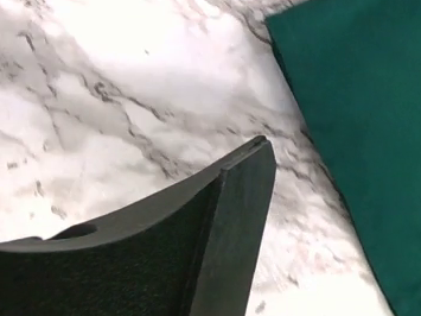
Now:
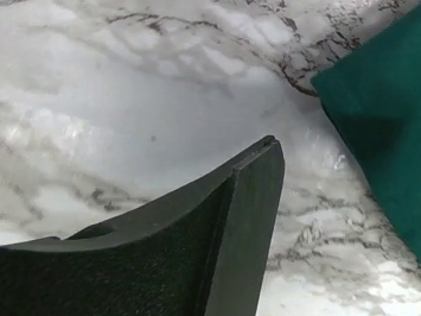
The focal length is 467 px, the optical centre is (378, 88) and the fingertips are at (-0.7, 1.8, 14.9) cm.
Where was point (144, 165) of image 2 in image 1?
[136, 71]
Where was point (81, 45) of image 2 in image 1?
out of view
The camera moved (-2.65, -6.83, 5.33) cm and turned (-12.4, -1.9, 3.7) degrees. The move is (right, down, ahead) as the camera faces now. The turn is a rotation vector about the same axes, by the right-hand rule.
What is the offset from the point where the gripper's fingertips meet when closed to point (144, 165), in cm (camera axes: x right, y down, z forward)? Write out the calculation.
In image 1: (136, 71)
Lens distortion: small
Without the rotation = (136, 71) rotated by (12.4, 1.9, -3.7) degrees = (145, -16)
Disparity in y = -16 − 165 = -181 px
Pixels from centre = -16 − 88 = -104 px
Depth = (focal length × move down − pixels from centre × move ahead) / disparity = (467 × (-6.83) − (-104) × 5.33) / (-181) = (-3189.61 − (-554.32)) / (-181) = -2635.29 / (-181) = 14.6 cm
Right of the camera = (x − centre x) × depth / focal length = (144 − 378) × 14.6 / 467 = -7.3 cm
Down from the camera = (y − centre y) × depth / focal length = (165 − 88) × 14.6 / 467 = 2.4 cm
From the fingertips = (right, down, depth) − fingertips = (-7.3, 2.4, 14.6) − (-0.7, 1.8, 14.9) = (-6.6, 0.6, -0.3) cm
If I closed now, would that point be between the fingertips? no
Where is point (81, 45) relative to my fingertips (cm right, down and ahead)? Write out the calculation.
In image 1: out of view, so can't triangulate
Depth ≈ 13.0 cm
Right of the camera = (x − centre x) × depth / focal length = (81 − 378) × 13.0 / 467 = -8.3 cm
Down from the camera = (y − centre y) × depth / focal length = (45 − 88) × 13.0 / 467 = -1.2 cm
From the fingertips = (right, down, depth) − fingertips = (-8.3, -1.2, 13.0) − (-0.7, 1.8, 14.9) = (-7.6, -3.0, -1.9) cm
If I closed now, would that point be between the fingertips? no
